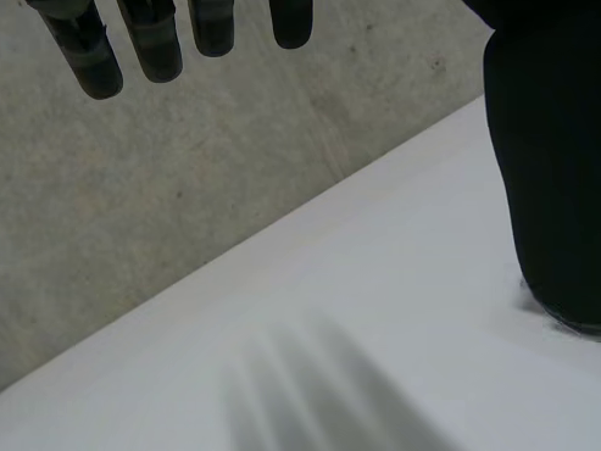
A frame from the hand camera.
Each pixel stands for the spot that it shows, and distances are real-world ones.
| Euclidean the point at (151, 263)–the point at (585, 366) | 54.1 cm. |
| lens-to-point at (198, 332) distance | 47.0 cm. |
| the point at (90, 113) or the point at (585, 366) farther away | The point at (90, 113). |
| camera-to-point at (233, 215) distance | 66.3 cm. |
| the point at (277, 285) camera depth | 47.3 cm. |
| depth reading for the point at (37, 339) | 61.7 cm. |
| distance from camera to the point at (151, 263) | 64.3 cm. |
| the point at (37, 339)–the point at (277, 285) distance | 35.8 cm. |
